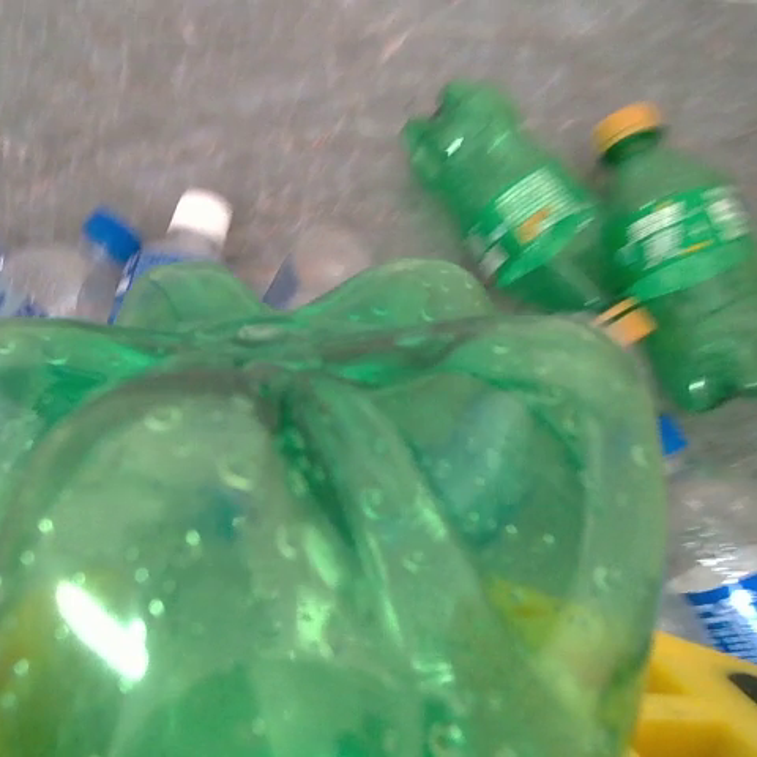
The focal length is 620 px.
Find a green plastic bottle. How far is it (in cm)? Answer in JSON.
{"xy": [682, 243], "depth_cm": 28.4}
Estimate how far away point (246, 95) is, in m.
0.396
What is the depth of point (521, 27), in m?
0.390
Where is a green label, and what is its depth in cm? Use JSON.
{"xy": [544, 208], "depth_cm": 29.1}
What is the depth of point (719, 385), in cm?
27.9
